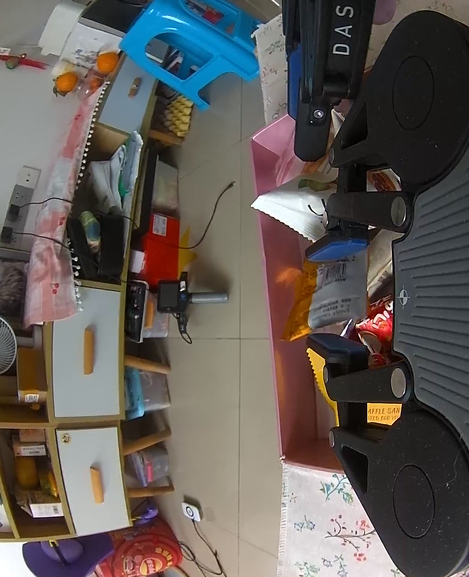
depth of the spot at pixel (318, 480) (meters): 0.186
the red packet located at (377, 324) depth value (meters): 0.147
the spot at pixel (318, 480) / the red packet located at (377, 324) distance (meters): 0.137
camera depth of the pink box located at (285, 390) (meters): 0.180
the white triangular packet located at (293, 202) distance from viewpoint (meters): 0.144
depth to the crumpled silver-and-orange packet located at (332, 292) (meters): 0.137
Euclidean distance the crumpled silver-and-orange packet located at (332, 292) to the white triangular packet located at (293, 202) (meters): 0.050
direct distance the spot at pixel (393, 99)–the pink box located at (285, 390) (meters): 0.171
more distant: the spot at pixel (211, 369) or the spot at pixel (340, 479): spot at pixel (211, 369)
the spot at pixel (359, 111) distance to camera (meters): 0.072
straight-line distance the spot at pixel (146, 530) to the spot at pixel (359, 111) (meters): 1.243
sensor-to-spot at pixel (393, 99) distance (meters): 0.053
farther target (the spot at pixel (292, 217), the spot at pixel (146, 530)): spot at pixel (146, 530)
